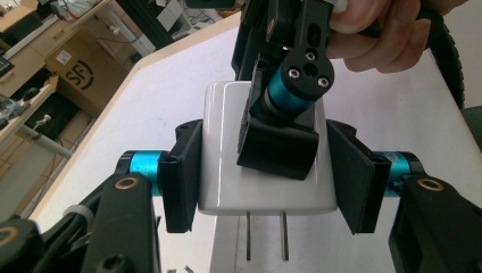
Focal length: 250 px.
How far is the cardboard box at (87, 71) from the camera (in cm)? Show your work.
True size: about 53.5 cm
Endpoints: (64, 94), (107, 53)
Size in pixels = sqrt((107 - 64)^2 + (94 - 53)^2) = 59 px
Distance from the camera = focal length * true size / size in pixels = 250 * 53.5 / 59 = 226.7 cm
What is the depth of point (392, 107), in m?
0.191
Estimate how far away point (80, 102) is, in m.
2.271
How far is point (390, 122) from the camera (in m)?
0.184
